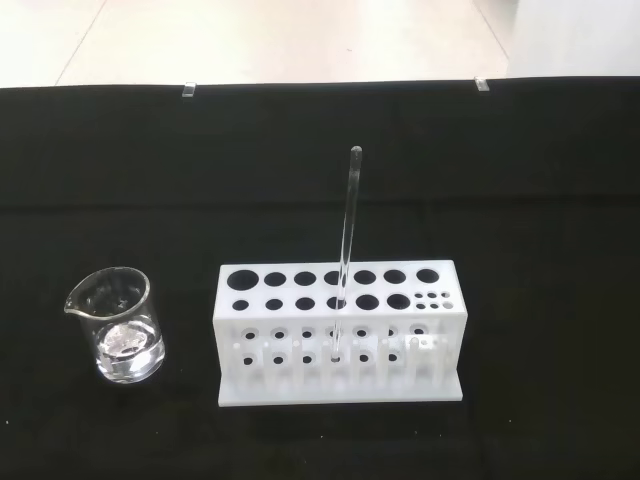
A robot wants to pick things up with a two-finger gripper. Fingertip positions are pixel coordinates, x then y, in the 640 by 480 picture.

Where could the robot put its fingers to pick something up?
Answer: [[341, 172], [343, 193]]

